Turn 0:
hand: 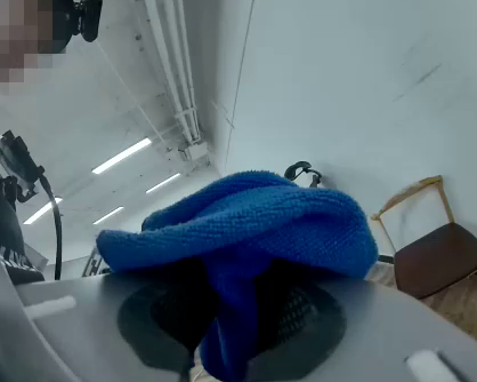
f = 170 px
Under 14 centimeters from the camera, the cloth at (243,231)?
Yes
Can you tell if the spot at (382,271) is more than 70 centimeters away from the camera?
Yes
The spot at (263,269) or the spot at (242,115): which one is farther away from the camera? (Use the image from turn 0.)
spot at (242,115)
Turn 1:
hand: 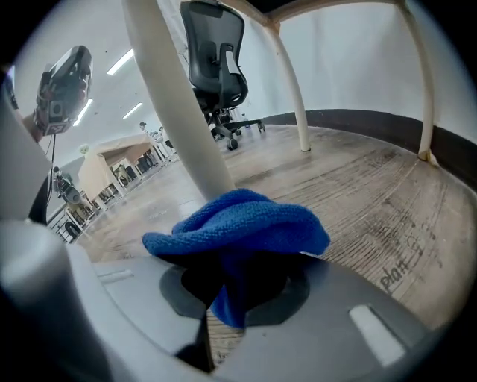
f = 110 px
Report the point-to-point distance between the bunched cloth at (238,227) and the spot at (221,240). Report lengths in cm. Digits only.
1.3
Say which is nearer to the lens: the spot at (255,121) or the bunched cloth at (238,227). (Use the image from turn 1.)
bunched cloth at (238,227)
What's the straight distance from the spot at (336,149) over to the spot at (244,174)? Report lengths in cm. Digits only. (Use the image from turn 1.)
26.2
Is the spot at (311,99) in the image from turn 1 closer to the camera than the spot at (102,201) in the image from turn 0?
Yes
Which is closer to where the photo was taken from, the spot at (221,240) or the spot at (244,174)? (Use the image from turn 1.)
spot at (221,240)
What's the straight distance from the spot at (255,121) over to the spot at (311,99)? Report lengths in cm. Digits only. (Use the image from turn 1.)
48.1
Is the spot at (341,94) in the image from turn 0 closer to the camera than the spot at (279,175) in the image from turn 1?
No
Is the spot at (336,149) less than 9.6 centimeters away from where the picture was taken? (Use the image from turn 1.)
No
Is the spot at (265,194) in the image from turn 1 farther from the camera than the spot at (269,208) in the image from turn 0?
Yes
